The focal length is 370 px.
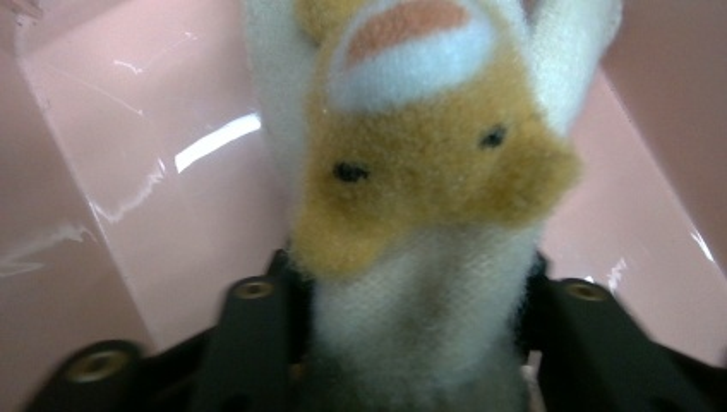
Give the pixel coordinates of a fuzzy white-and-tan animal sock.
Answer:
(429, 172)

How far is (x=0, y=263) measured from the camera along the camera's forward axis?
90mm

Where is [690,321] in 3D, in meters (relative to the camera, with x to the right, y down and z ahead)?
(0.112, 0.040, 0.127)

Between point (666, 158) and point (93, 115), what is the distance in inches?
7.80

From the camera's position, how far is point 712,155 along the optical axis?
117 mm

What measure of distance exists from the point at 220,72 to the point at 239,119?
18 millimetres

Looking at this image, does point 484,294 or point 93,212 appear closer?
point 484,294

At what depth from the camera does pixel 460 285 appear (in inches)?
2.82

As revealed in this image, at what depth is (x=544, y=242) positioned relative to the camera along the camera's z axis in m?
0.127

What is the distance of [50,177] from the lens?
114mm

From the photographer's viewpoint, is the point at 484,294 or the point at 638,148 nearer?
the point at 484,294

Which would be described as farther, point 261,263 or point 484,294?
point 261,263

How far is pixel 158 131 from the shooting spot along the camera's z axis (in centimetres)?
12.8

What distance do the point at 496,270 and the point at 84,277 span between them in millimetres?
115

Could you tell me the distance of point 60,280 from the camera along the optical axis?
0.103 meters

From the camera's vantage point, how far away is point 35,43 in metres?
0.125

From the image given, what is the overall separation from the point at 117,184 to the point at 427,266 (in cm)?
11.2

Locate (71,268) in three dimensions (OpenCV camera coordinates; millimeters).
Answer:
(-84, 18, 106)
